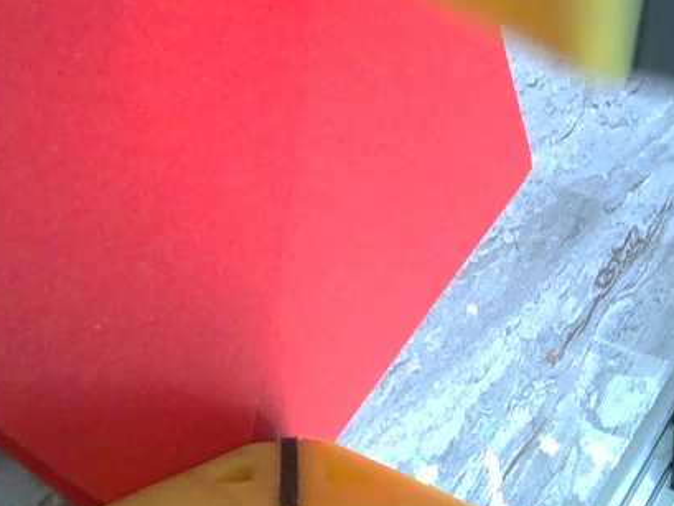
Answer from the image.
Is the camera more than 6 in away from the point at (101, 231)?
no

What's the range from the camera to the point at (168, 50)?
2.6 in

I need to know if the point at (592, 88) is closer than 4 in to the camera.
no

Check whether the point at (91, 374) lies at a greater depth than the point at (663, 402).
no

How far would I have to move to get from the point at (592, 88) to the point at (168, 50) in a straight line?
4.2 in

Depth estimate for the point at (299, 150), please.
3.3 in

